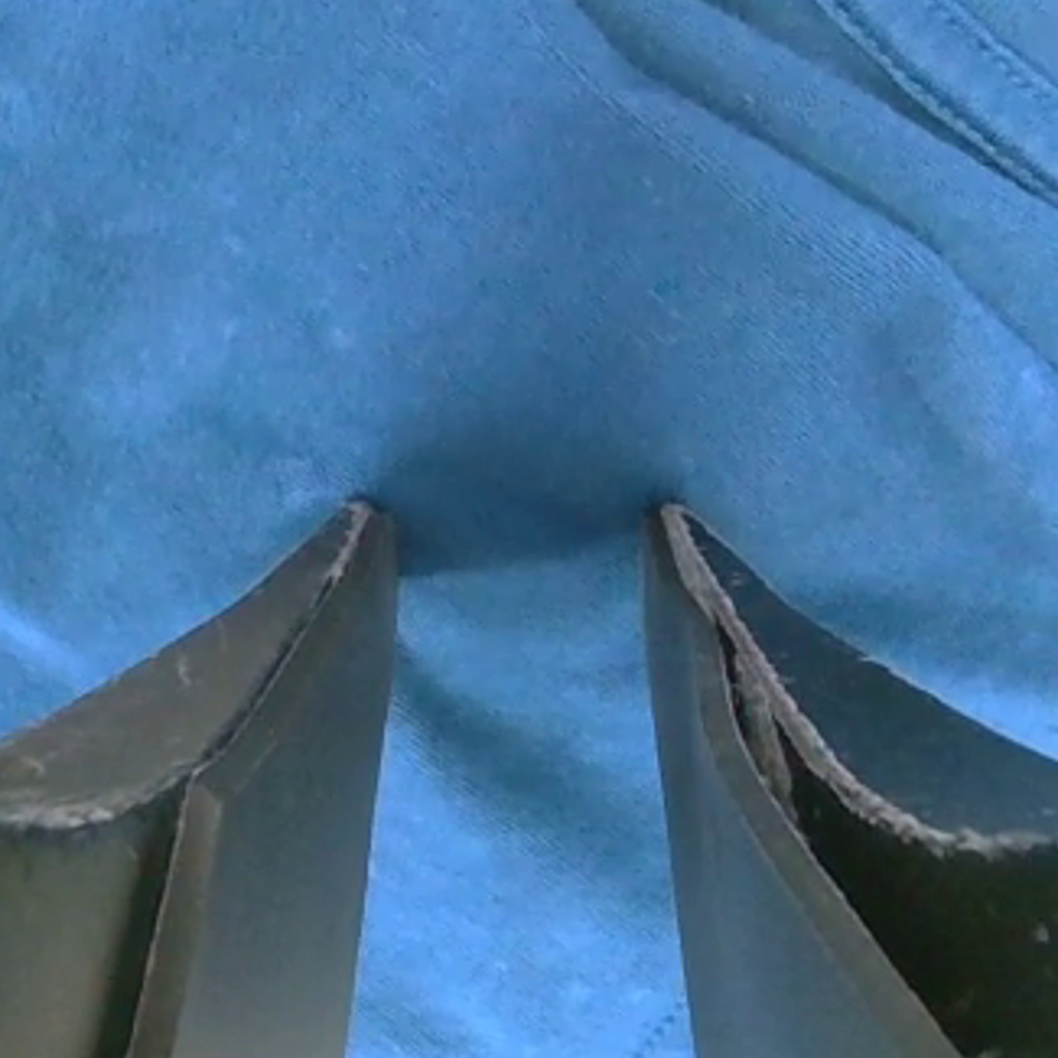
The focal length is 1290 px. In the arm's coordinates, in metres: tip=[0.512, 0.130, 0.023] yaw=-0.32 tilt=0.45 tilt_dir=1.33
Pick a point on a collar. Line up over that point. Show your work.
Collar: pixel (988, 30)
Where the gripper would land: (512, 529)
Gap right in the image ~ 0.046 m
Gap up in the image ~ 0.057 m
Image right, in the arm's axes = (cos(yaw), sin(yaw)) = (cos(-0.32), sin(-0.32)) = (0.949, -0.315)
Image up, in the arm's axes = (-sin(yaw), cos(yaw)) = (0.315, 0.949)
Move = gap right * image right + gap up * image up = 0.046 * (0.949, -0.315) + 0.057 * (0.315, 0.949) = (0.062, 0.040) m
New position = tip + move = (0.512, 0.130) + (0.062, 0.040) = (0.574, 0.170) m
Distance to move = sqrt(0.062**2 + 0.040**2) = 0.074 m
Lined up before the move (within 0.02 m)? 0.074 >= 0.02, so no
